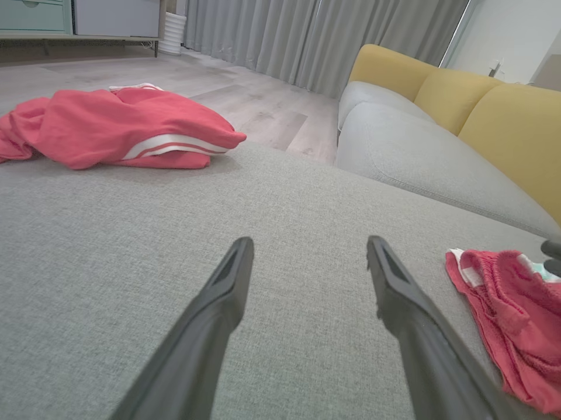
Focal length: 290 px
Please tell me the depth of the surface at (349, 360) as seen from the camera. Answer: 179 mm
Please compute the straight-line distance between the garment near (537, 344) and the surface at (366, 312). Answer: 127 mm
At what distance from the camera does the garment near (537, 344) appear? Answer: 183 mm
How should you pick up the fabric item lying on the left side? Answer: Pinch a loose fold of the cloth between your fingers and lift it gently.
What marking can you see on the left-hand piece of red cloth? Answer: It has white stripes running along it.
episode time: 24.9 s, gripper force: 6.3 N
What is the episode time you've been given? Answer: 24.9 s
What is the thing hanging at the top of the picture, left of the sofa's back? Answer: It is a grey curtain.
